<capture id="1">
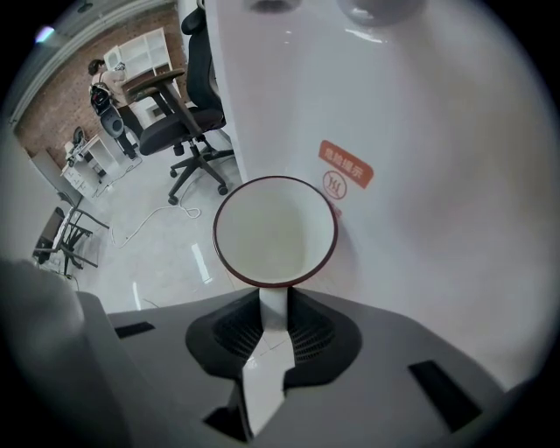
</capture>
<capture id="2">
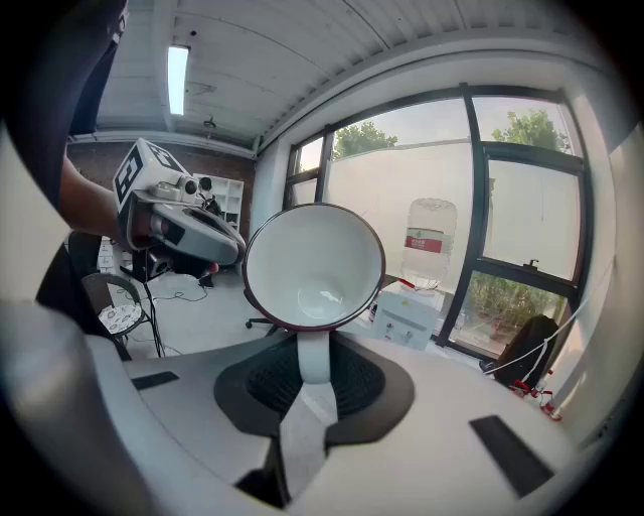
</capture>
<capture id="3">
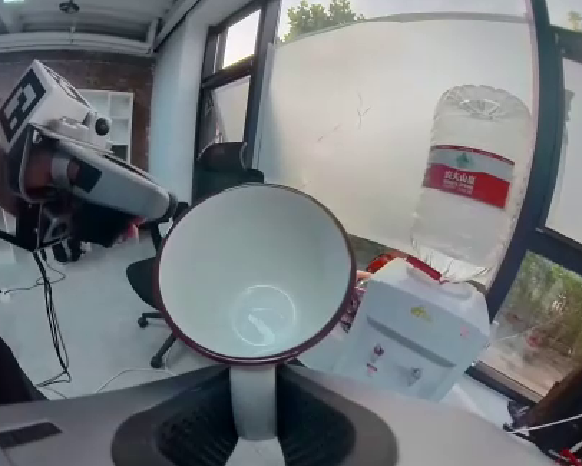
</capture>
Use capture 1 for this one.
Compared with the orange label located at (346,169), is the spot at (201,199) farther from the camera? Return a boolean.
true
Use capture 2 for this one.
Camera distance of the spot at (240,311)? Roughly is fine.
Roughly 66in from the viewpoint.
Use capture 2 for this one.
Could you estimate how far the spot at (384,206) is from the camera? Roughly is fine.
Its depth is about 55in.
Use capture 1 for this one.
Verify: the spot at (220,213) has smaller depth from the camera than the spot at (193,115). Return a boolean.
true
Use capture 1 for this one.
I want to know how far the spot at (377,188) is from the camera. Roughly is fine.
I'd estimate 2in.
